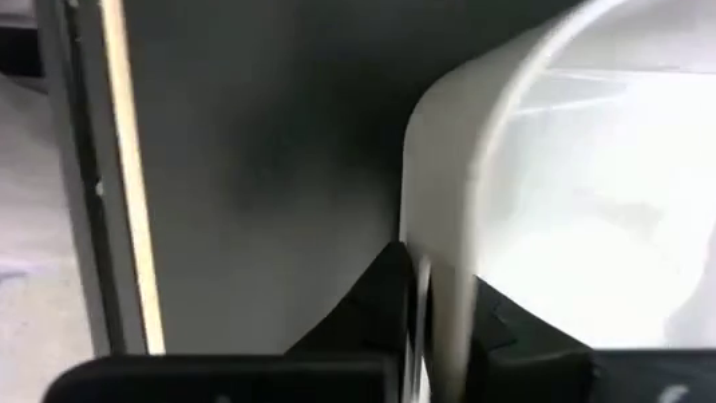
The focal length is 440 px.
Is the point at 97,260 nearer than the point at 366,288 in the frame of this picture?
No

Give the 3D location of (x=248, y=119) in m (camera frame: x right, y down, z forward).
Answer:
(-0.036, -0.027, 0.144)

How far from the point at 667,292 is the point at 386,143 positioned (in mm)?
117

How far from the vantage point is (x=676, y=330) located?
6.27 inches

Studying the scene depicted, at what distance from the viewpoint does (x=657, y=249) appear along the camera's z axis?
149mm

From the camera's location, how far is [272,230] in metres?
0.153

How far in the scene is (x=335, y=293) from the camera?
158 millimetres

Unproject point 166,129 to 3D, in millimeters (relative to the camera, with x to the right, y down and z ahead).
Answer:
(-63, -24, 146)

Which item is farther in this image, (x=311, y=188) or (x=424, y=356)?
(x=311, y=188)

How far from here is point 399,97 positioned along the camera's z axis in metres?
0.139

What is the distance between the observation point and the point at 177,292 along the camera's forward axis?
161 mm

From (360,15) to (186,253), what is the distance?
0.100 m

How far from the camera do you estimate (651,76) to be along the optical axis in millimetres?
131

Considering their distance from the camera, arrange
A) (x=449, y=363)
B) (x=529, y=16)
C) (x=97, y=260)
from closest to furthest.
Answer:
(x=449, y=363) → (x=529, y=16) → (x=97, y=260)

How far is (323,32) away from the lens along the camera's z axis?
0.136 m

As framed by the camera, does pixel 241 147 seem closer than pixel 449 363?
No

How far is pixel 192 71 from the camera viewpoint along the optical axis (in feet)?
0.463

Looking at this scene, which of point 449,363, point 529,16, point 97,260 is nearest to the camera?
point 449,363

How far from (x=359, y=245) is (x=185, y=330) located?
7.3 cm

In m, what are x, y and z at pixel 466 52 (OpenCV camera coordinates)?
(0.034, -0.047, 0.135)

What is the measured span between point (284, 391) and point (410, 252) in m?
0.066

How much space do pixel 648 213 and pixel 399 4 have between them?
0.358 ft
